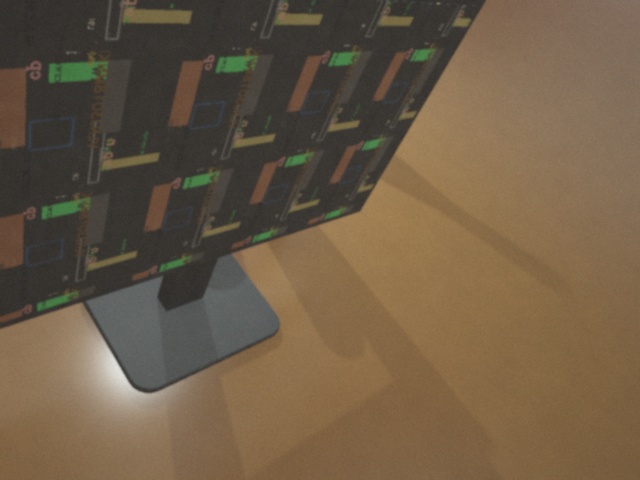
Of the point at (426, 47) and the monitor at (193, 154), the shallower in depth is the monitor at (193, 154).
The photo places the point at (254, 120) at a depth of 0.51 metres.
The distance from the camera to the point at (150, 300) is 0.70 metres.
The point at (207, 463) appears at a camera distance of 0.60 metres.
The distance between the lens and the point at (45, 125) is 0.37 metres.
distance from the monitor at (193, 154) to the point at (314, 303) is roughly 0.38 metres
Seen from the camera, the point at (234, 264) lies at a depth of 0.80 metres.
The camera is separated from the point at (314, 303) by 0.82 metres.
